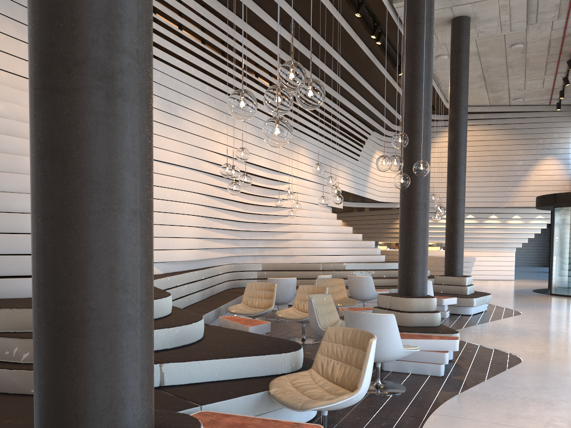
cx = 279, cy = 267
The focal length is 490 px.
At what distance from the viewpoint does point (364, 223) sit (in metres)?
20.7

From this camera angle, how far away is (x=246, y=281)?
10868 mm

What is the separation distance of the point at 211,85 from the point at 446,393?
6.13 m

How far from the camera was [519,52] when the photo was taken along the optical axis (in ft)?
39.9

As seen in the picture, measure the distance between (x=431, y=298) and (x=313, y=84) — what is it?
13.5 feet

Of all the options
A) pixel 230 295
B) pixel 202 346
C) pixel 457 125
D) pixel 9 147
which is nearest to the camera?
pixel 202 346

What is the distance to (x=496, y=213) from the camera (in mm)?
18203

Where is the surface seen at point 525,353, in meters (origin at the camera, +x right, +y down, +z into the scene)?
(3.14, 1.10, 6.28)

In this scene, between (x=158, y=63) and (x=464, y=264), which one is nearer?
(x=158, y=63)

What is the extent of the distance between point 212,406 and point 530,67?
13.9 meters

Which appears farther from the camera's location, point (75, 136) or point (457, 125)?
point (457, 125)

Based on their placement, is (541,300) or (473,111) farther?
(473,111)

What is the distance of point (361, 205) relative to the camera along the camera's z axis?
716 inches

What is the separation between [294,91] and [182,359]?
6.42 ft

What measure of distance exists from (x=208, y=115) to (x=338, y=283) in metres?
3.60

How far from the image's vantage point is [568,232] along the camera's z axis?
42.7 feet

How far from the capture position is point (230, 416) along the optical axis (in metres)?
2.88

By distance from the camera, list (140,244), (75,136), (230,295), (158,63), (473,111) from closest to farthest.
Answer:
(75,136) < (140,244) < (158,63) < (230,295) < (473,111)

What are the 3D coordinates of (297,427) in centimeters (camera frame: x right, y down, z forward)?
(10, 89, 272)

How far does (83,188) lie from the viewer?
1434 millimetres

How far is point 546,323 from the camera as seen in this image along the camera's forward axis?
8641mm

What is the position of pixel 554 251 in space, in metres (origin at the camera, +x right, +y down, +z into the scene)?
(7.47, -0.44, 13.37)

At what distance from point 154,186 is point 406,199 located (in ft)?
11.3
